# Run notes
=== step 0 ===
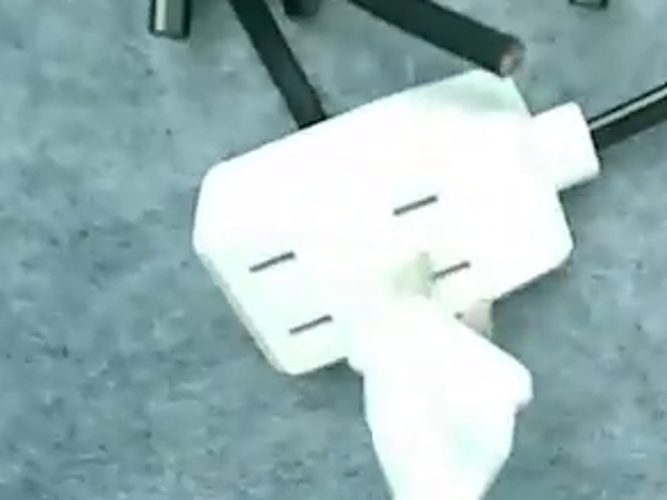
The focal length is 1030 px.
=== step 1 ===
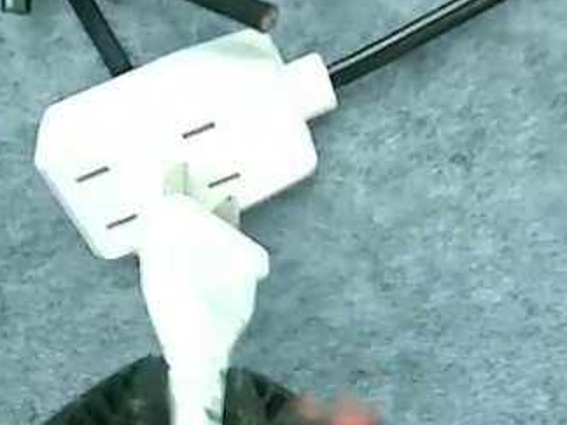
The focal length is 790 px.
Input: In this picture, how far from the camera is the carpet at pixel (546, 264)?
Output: 18.5 cm.
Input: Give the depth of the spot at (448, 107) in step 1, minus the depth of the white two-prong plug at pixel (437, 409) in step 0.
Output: 3.5 cm.
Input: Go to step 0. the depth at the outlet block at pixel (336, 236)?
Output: 14.5 cm.
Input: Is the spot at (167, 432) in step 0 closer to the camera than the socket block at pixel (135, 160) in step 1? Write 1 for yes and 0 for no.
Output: 0
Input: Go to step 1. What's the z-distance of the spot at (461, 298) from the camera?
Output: 18.7 cm.
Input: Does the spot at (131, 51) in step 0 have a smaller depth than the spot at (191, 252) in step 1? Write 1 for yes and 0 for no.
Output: 0
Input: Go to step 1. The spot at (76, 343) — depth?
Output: 18.4 cm.
